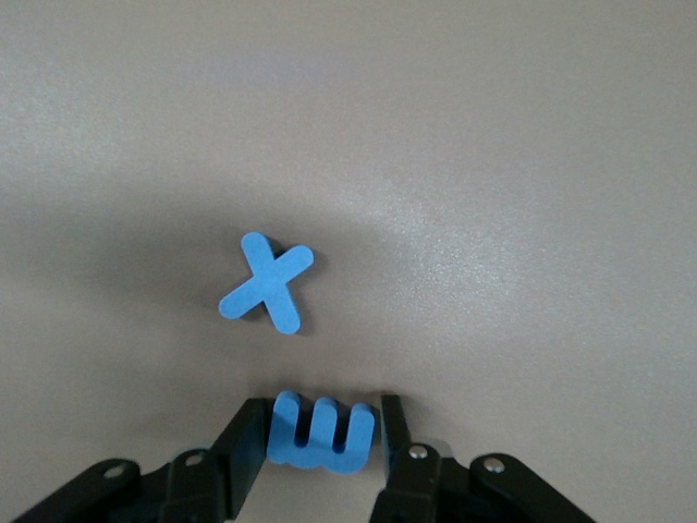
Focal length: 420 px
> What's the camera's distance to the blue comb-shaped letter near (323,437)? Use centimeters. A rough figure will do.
15cm.
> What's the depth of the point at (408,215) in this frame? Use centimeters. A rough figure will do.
16cm.
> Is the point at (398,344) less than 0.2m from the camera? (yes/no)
Yes.
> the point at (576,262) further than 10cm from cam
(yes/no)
Yes.
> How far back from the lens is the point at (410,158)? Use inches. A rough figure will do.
6in.
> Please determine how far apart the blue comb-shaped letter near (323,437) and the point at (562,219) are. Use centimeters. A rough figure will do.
12cm.
